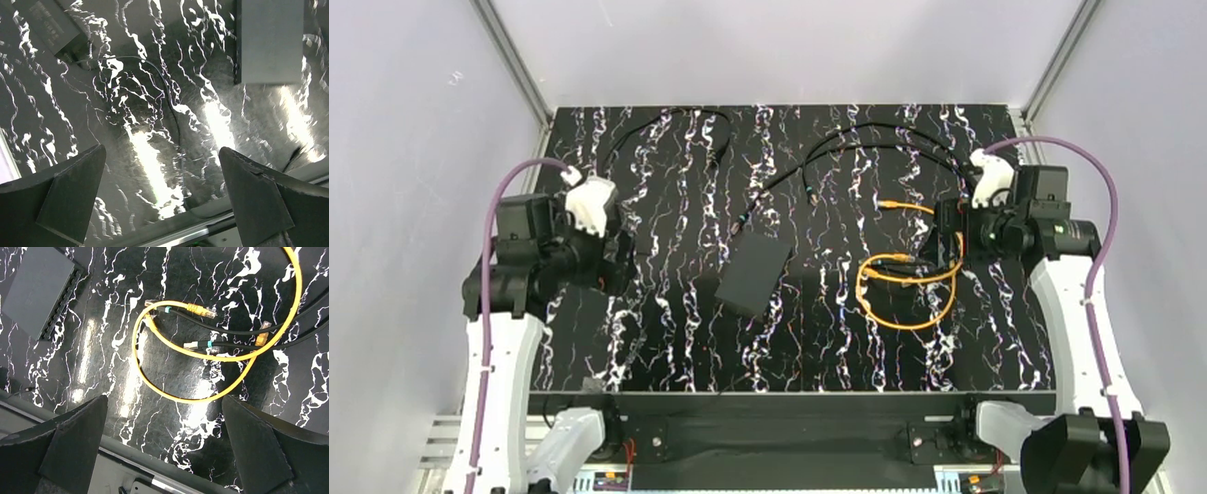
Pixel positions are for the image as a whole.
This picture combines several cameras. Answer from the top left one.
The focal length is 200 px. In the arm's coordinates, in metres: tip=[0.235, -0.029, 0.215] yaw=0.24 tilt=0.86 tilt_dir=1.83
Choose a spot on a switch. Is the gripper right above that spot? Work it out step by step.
Switch: pixel (270, 41)
Spot straight below the gripper: (165, 135)
Gap right in the image: about 0.168 m
Gap up in the image: about 0.155 m
Image right, in the arm's axes = (cos(yaw), sin(yaw)) = (cos(0.24), sin(0.24)) = (0.971, 0.238)
Image up, in the arm's axes = (-sin(yaw), cos(yaw)) = (-0.238, 0.971)
Move = gap right * image right + gap up * image up = 0.168 * (0.971, 0.238) + 0.155 * (-0.238, 0.971) = (0.126, 0.190) m
Goal = tip + move = (0.235, -0.029) + (0.126, 0.190) = (0.361, 0.161) m
Distance to move = sqrt(0.126^2 + 0.190^2) = 0.228 m
Lined up (within 0.02 m)? 0.228 >= 0.02, so no
